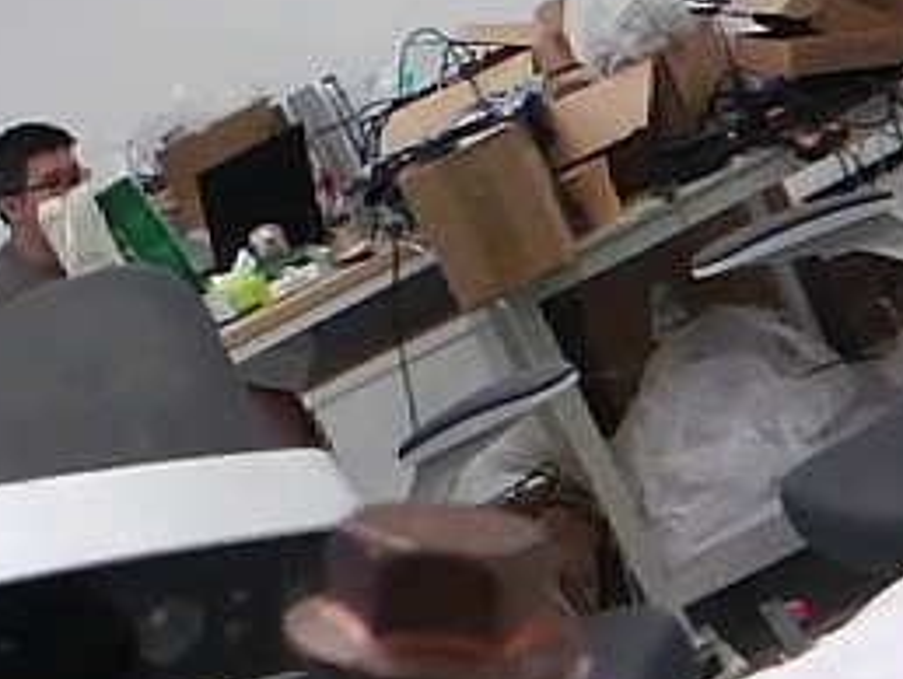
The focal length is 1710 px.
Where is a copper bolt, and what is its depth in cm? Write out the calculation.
Position in the image: (442, 596)
Edges: (327, 586), (563, 610)
Size in the image = sqrt((563 - 327)^2 + (610 - 586)^2) = 237 px
True size ≈ 1.6 cm
Depth = focal length * true size / size in the image = 1710 * 1.6 / 237 = 11.5 cm
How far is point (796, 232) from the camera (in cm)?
208.1
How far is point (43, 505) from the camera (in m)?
0.203
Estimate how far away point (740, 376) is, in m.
2.711
